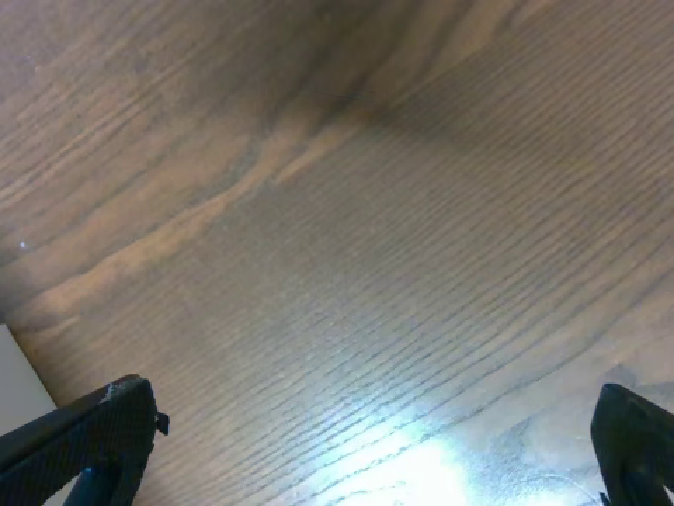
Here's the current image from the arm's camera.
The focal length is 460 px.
**what depth is the spot at pixel 657,132 at**
0.220 meters.

**distance from camera to the spot at pixel 642,42?**
0.219 meters.

**camera to the spot at pixel 566,328 distance pls**
0.232 meters.

**Is the separation between the spot at pixel 462,326 and the camera under 0.1 meters?**
No.

**What's the camera's distance to the spot at pixel 509,96?**
0.231 meters.

**What's the camera's distance to the spot at pixel 347,212?**
0.247 meters.

